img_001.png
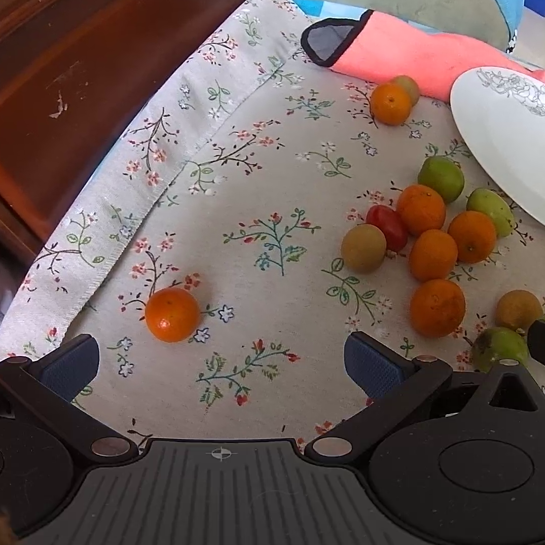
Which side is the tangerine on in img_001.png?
Left.
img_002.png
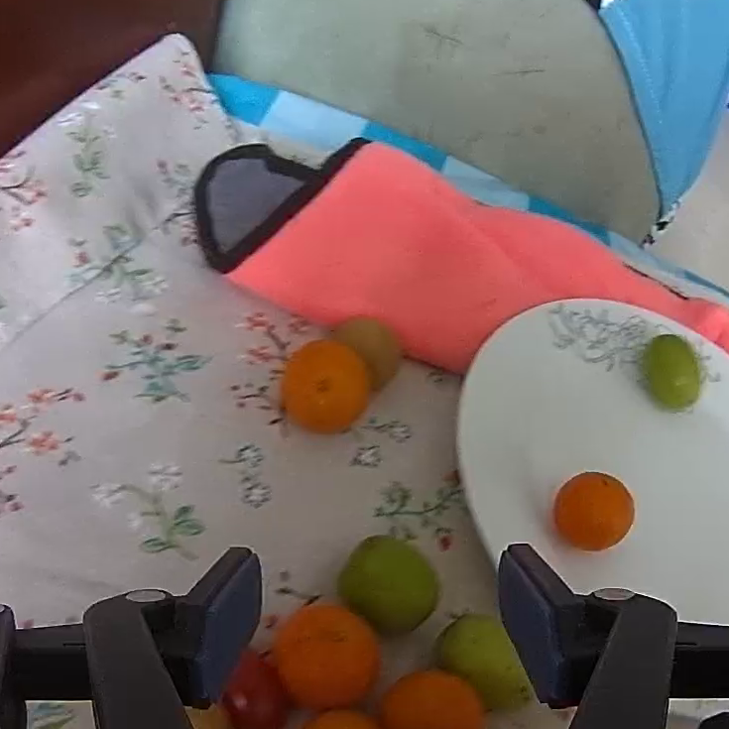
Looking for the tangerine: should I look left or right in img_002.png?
Right.
